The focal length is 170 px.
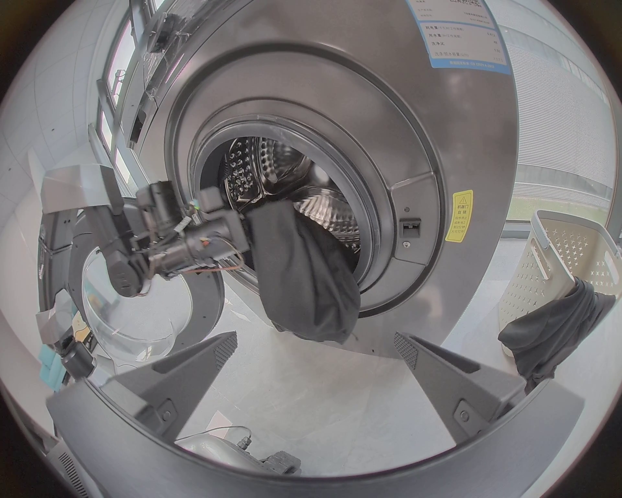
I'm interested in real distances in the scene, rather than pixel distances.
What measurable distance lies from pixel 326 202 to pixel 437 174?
1.354 feet

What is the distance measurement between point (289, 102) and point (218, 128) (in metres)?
0.10

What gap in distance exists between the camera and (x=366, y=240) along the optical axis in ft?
0.63

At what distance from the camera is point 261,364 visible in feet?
1.77

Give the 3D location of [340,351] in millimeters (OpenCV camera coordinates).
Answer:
(96, 339, 500)

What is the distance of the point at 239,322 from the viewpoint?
28.55 inches

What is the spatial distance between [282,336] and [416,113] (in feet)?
2.34

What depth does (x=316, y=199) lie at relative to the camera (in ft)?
1.71

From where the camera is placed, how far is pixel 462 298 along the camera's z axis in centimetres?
17.8

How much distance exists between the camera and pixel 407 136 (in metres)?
0.10

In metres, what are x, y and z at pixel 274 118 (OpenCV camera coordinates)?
(-0.034, -0.121, 0.131)

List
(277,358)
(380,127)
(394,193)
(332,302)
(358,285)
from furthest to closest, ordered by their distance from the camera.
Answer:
1. (277,358)
2. (358,285)
3. (332,302)
4. (394,193)
5. (380,127)

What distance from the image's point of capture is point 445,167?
0.339 feet

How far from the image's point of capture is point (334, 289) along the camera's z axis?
0.705ft

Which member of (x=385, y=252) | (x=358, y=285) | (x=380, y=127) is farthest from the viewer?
(x=358, y=285)

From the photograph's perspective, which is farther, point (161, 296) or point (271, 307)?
point (161, 296)

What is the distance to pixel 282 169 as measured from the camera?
1.618 feet

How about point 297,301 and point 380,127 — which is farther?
point 297,301

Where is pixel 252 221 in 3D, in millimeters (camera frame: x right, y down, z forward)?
(-77, -35, 213)

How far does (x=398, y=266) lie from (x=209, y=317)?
0.46m

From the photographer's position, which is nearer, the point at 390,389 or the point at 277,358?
the point at 390,389

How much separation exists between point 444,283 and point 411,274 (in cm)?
4.6

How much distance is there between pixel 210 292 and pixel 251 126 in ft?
1.23
